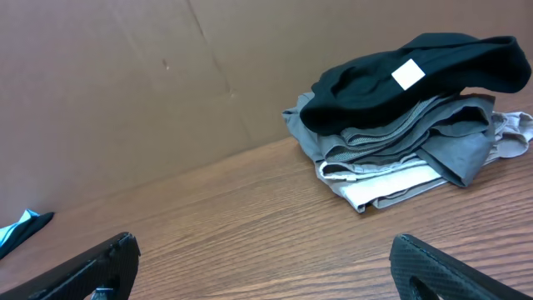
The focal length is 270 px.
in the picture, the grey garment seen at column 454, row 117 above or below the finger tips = Above
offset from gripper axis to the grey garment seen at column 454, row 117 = Right by 22.1 centimetres / down by 2.6 centimetres
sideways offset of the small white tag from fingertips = Right by 16.3 centimetres
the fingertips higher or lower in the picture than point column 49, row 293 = Higher
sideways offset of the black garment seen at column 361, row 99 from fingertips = Right by 11.6 centimetres
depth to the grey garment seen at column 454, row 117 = 31.4 centimetres
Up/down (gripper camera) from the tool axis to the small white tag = Up
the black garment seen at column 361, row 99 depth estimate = 32.5 centimetres
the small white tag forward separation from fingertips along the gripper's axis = 24.3 centimetres
